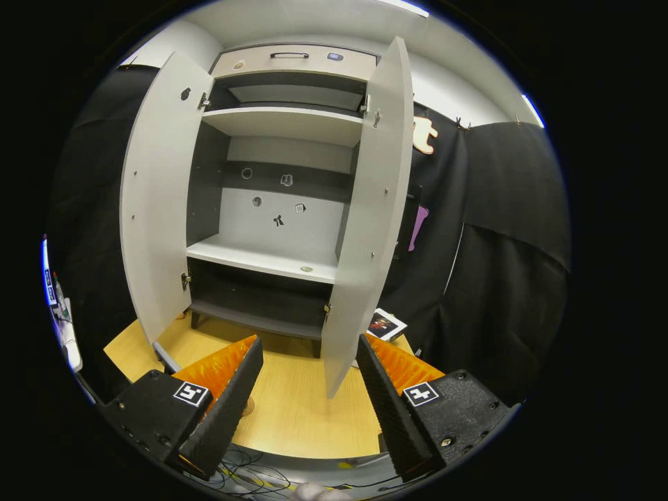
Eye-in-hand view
Input: If I'm looking through this camera, how far away is the cabinet at (278, 209) in millimetres?
Output: 771 mm
Input: Depth estimate for the point at (202, 289), please. Report lengths in millimetres.
Output: 671 mm
Input: What's the z-distance of the picture card at (385, 324) from the camera in millimetres?
Output: 745 mm
Input: Let me know whether the point at (444, 328) is farther from the camera than 700 mm.
Output: Yes
Input: Where along the depth axis is the point at (415, 287), counting from the camera in millimetres?
Output: 1237 mm
Input: Tell me the distance from the viewpoint to the point at (156, 213). Report lengths in millimetres.
Output: 370 mm
